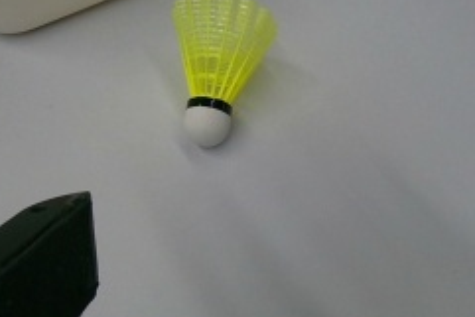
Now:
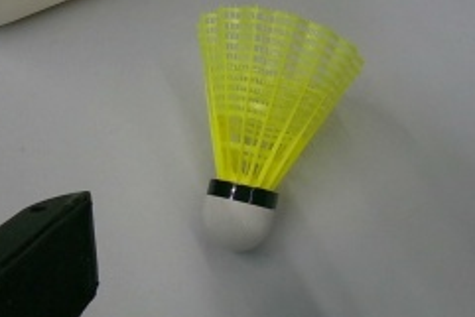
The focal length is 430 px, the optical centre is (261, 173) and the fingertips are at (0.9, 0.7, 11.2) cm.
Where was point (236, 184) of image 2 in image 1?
[205, 98]
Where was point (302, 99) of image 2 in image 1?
[241, 43]
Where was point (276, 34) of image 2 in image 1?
[222, 4]
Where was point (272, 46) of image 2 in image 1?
[221, 11]
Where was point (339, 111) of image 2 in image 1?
[267, 66]
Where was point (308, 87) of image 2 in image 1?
[244, 37]
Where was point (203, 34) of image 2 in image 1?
[177, 12]
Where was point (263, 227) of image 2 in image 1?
[224, 124]
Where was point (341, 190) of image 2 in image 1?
[274, 111]
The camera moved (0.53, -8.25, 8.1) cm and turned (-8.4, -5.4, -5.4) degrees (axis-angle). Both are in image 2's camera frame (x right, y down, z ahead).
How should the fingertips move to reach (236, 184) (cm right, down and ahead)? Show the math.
In image 1: (205, 98)
Lens distortion: small
Without the rotation = (205, 98) rotated by (8.4, 5.4, 5.4) degrees = (255, 28)
Disparity in y = 28 - 184 = -156 px
Pixels from centre = 28 - 173 = -145 px
Depth = (focal length × move down - pixels from centre × move ahead) / disparity = (430 × (-8.25) - (-145) × 8.1) / (-156) = (-3547.5 - (-1174.5)) / (-156) = -2373 / (-156) = 15.2 cm
Right of the camera = (x - centre x) × depth / focal length = (236 - 261) × 15.2 / 430 = -0.9 cm
Down from the camera = (y - centre y) × depth / focal length = (184 - 173) × 15.2 / 430 = 0.4 cm
Offset = (right, down, depth) - fingertips = (-0.9, 0.4, 15.2) - (0.9, 0.7, 11.2) = (-1.8, -0.3, 4.0) cm
Between the fingers? no
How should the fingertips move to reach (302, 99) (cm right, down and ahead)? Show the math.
In image 1: (241, 43)
Lens distortion: small
Without the rotation = (241, 43) rotated by (8.4, 5.4, 5.4) degrees = (298, -29)
Disparity in y = -29 - 99 = -128 px
Pixels from centre = -29 - 173 = -202 px
Depth = (focal length × move down - pixels from centre × move ahead) / disparity = (430 × (-8.25) - (-202) × 8.1) / (-128) = (-3547.5 - (-1636.2)) / (-128) = -1911.3 / (-128) = 14.9 cm
Right of the camera = (x - centre x) × depth / focal length = (302 - 261) × 14.9 / 430 = 1.4 cm
Down from the camera = (y - centre y) × depth / focal length = (99 - 173) × 14.9 / 430 = -2.6 cm
Offset = (right, down, depth) - fingertips = (1.4, -2.6, 14.9) - (0.9, 0.7, 11.2) = (0.5, -3.3, 3.7) cm
Between the fingers? no
